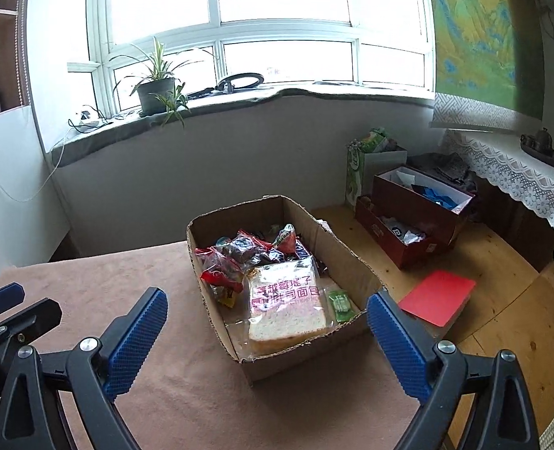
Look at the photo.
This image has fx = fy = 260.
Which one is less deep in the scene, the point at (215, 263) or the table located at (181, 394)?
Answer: the table located at (181, 394)
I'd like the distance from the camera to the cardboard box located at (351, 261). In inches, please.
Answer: approximately 11.6 inches
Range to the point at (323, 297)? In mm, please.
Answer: approximately 264 millimetres
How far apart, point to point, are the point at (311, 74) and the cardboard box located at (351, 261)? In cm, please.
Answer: approximately 152.6 centimetres
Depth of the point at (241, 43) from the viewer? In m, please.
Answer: approximately 1.240 metres
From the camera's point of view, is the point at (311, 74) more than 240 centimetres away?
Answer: no
